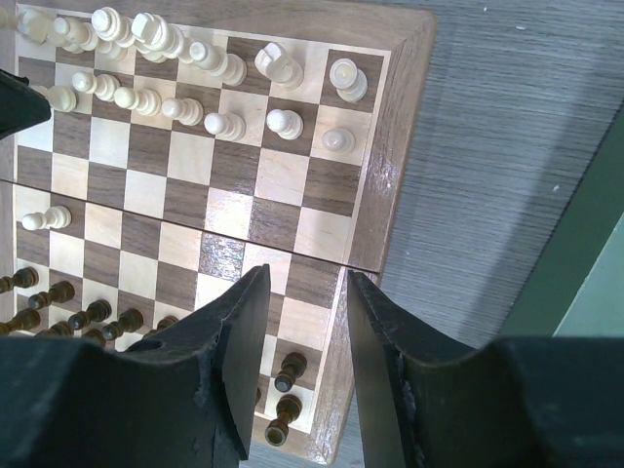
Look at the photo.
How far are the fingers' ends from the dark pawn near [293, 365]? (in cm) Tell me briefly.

roughly 11 cm

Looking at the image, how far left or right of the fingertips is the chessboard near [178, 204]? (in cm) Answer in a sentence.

It's 8 cm to the left.

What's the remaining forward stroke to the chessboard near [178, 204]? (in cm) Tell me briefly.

About 9 cm along the axis.

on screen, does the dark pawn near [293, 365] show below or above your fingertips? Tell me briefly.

The dark pawn near [293, 365] appears below the fingertips in the picture.

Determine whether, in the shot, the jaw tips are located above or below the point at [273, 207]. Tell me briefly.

The jaw tips appear below the point at [273, 207] in the shot.

